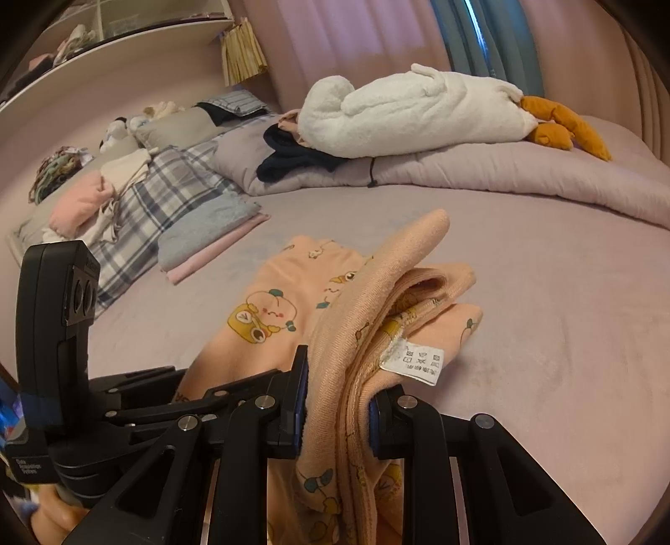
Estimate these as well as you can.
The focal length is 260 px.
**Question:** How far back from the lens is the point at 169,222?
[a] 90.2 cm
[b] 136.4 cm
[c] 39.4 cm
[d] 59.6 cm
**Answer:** [d]

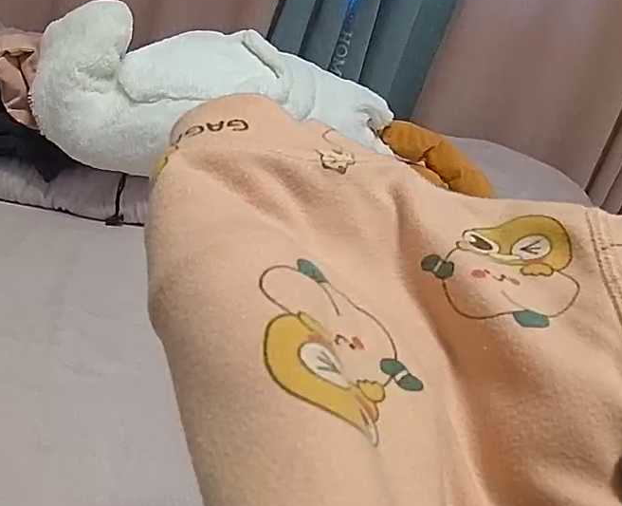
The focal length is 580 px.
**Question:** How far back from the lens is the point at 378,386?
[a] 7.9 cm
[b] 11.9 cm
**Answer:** [b]

